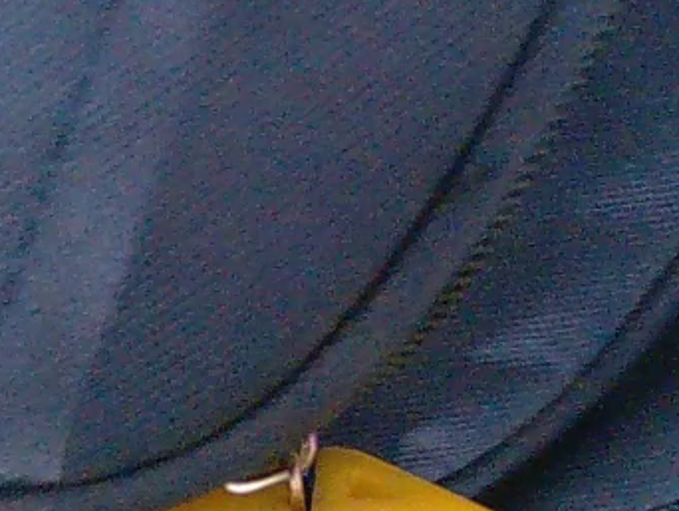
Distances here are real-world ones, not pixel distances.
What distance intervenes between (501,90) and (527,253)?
3.2 cm

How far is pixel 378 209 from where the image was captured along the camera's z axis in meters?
0.07

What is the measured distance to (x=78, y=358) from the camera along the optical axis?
67 mm

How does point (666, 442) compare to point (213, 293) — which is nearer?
point (213, 293)

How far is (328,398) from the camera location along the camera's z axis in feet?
0.24

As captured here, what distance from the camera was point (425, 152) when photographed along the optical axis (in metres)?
0.07

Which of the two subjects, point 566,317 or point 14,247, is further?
point 566,317

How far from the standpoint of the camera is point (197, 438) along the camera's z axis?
0.07m

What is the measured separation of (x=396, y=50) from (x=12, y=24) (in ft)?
0.10

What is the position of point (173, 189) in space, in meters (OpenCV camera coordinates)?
(-0.014, -0.006, 0.065)

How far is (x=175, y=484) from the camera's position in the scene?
7.2 cm

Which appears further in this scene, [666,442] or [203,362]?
[666,442]

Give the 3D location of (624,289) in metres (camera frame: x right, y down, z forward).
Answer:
(0.035, 0.004, 0.098)

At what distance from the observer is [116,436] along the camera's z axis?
70 millimetres

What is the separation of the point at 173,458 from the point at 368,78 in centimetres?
3.9

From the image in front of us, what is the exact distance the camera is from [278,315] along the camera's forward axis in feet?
0.23

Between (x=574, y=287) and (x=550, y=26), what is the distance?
0.129 feet

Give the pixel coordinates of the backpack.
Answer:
(265, 84)
